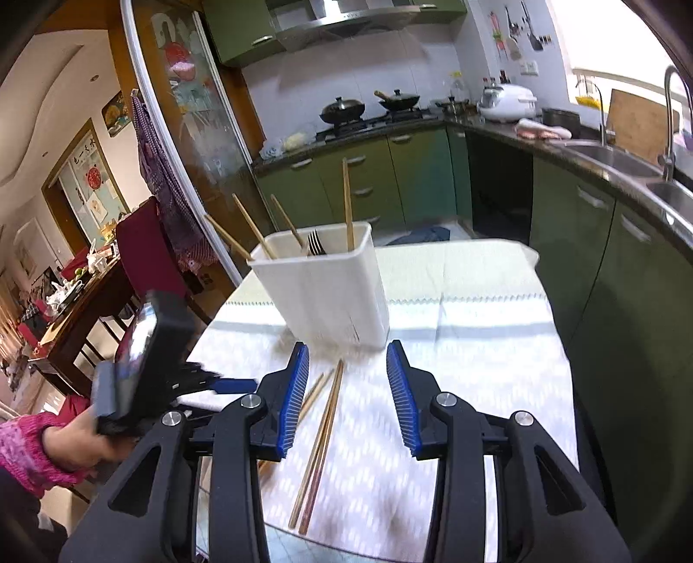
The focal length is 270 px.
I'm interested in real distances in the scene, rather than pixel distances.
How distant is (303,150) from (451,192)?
1.053 metres

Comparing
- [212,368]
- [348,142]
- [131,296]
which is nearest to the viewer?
[212,368]

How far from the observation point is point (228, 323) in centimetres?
48.9

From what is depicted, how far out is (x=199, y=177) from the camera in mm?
1026

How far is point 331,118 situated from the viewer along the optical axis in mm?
1546

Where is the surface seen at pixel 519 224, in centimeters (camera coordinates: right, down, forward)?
(76.7, -27.3, 96.6)

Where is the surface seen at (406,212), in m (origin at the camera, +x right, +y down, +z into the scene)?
(0.442, -0.522, 1.800)

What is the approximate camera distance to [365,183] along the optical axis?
1.656m

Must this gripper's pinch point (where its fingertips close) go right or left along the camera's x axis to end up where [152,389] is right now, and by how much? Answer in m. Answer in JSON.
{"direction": "left", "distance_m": 0.127}

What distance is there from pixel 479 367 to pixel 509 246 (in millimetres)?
270

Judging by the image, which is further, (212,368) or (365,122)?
(365,122)

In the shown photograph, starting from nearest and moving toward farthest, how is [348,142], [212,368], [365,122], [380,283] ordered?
[380,283] → [212,368] → [348,142] → [365,122]

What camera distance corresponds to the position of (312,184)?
1.647 m

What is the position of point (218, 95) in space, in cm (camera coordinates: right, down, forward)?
(-79.6, -120.9, 122.8)

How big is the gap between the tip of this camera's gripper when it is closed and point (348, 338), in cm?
21.5

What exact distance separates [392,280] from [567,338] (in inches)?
32.85

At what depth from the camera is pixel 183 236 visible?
116.3 cm

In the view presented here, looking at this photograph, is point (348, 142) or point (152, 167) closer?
point (152, 167)

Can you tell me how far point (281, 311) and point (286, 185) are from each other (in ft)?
4.938

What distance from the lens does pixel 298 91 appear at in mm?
1665

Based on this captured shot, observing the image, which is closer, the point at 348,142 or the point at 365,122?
the point at 348,142

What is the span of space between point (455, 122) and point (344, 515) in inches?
66.46

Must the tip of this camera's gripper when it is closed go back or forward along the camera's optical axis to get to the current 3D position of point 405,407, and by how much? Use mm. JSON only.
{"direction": "back", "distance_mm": 45}

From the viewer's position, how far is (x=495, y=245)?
438 millimetres

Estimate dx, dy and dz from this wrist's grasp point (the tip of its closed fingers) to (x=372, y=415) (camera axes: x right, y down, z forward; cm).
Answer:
(3.1, 11.0, 14.7)

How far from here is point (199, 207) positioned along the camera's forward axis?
3.152ft

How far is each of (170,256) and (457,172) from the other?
1804mm
